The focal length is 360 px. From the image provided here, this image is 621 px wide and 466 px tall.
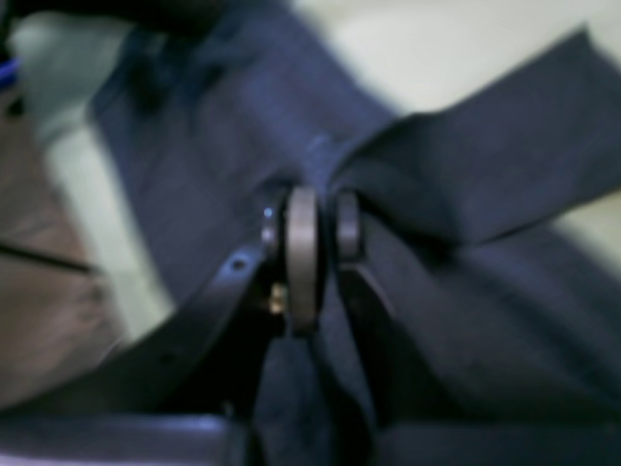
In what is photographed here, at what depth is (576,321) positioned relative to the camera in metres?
0.146

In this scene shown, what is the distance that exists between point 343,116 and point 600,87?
0.474 feet

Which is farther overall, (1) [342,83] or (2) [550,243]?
(1) [342,83]

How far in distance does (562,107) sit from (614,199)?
56mm

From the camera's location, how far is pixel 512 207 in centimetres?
16.8

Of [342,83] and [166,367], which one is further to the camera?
[342,83]

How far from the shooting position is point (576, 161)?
0.557ft

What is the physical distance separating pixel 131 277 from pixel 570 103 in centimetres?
26.8

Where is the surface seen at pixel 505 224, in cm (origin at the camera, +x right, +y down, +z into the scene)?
(9.4, -0.4, 16.8)

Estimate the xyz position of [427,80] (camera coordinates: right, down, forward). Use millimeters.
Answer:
(74, -97, 224)

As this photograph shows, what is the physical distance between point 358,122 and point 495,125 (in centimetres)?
7.8

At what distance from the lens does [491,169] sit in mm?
179

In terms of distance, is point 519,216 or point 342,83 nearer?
point 519,216

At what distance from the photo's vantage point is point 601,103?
0.185 meters

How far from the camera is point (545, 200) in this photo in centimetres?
16.6

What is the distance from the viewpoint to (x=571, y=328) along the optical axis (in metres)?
0.146

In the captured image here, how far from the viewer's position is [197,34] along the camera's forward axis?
27.6 cm

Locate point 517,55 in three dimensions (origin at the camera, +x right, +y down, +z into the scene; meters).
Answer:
(0.128, -0.110, 0.216)

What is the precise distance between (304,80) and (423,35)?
0.277ft

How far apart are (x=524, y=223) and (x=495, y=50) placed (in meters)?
0.123

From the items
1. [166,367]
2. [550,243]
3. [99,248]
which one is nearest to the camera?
[166,367]

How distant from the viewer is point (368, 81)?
0.234 meters

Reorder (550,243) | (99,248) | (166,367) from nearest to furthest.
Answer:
(166,367) < (550,243) < (99,248)
